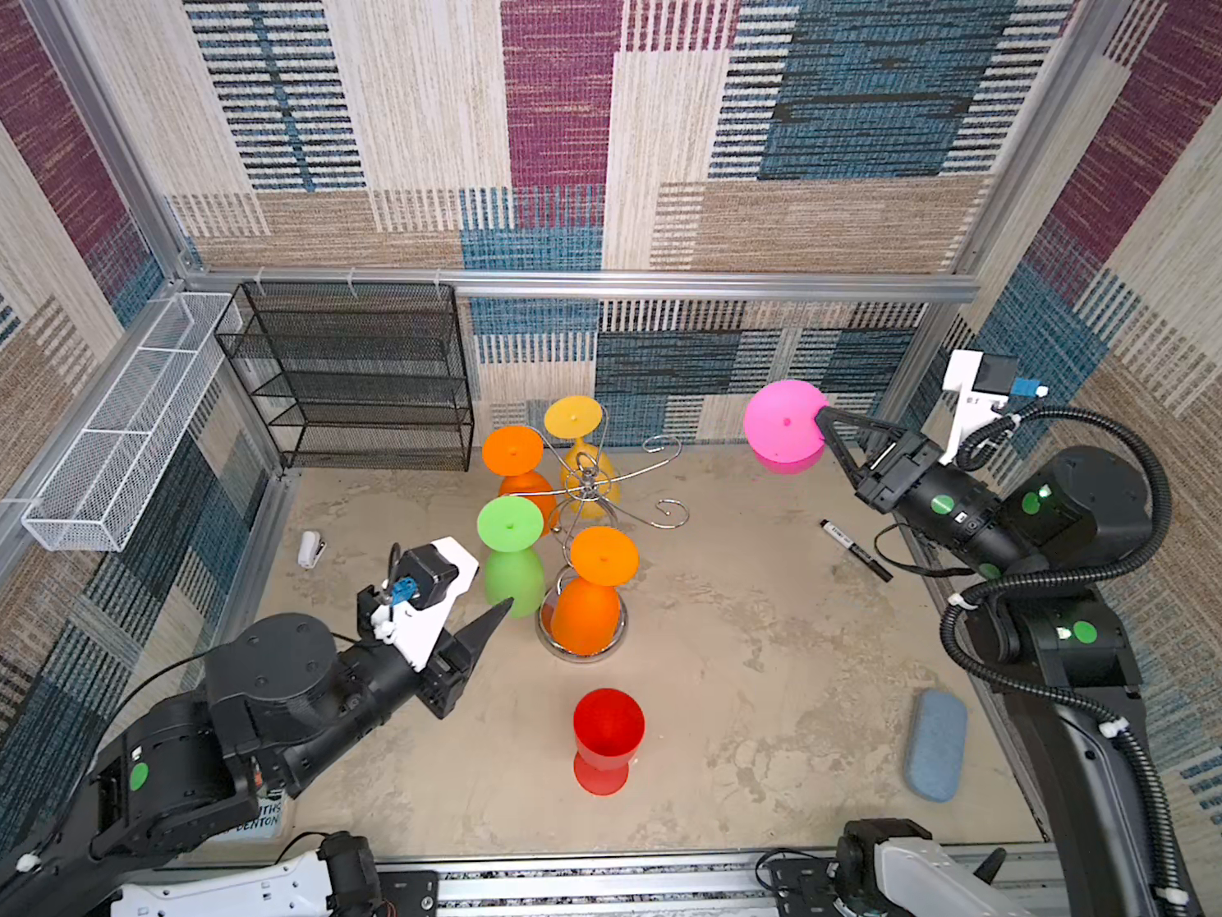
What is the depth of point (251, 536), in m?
1.17
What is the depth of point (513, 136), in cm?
82.0
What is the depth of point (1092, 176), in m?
0.76
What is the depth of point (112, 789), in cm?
37.5
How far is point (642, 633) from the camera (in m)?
0.98
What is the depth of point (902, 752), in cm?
86.9
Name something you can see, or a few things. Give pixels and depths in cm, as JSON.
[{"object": "red wine glass", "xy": [609, 724], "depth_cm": 76.0}, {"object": "front orange wine glass", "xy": [585, 618], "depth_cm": 73.0}, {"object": "chrome wine glass rack", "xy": [606, 654], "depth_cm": 96.0}, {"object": "white wire mesh basket", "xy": [99, 490], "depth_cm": 72.0}, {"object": "small white stapler", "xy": [311, 541], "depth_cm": 105.6}, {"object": "black wire mesh shelf", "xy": [345, 375], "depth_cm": 112.6}]
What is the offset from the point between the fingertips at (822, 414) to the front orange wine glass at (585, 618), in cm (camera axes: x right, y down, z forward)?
-20.6, 21.3, 16.5
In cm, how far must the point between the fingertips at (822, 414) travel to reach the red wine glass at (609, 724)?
43.5
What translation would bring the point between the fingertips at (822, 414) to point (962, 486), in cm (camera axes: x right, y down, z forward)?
7.9, 6.8, -7.2
